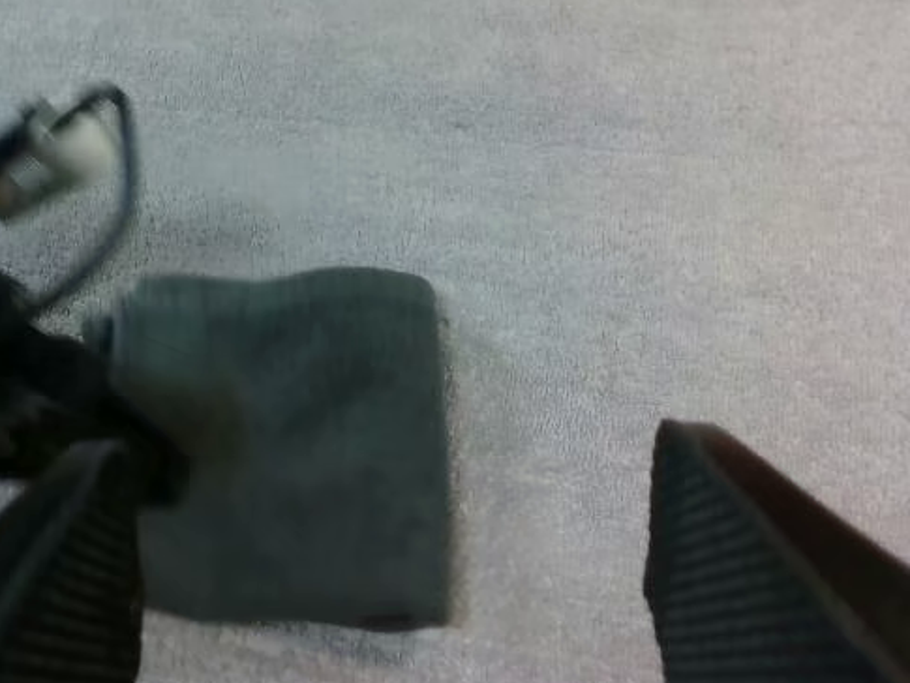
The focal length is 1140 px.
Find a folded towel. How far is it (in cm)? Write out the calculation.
Location: (293, 415)
Opposite edges: (263, 280), (280, 621)
Apparent size = sqrt((280 - 263)**2 + (621 - 280)**2) = 341 px
True size ~ 14.9 cm
Distance from the camera = focal length * true size / apparent size = 1140 * 14.9 / 341 = 49.8 cm
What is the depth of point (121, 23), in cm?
61.2
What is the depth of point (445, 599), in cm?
43.6
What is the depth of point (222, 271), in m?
0.524
